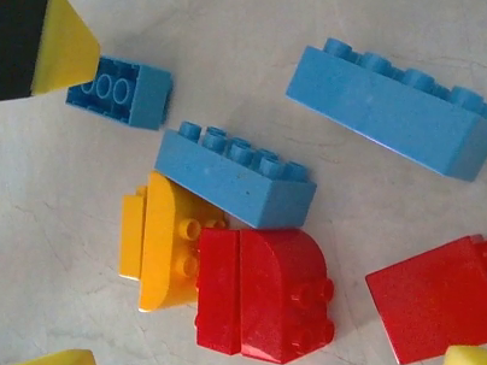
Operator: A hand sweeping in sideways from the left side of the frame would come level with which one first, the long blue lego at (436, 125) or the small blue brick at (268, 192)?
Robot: the small blue brick
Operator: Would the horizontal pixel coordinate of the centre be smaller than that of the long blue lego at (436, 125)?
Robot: yes
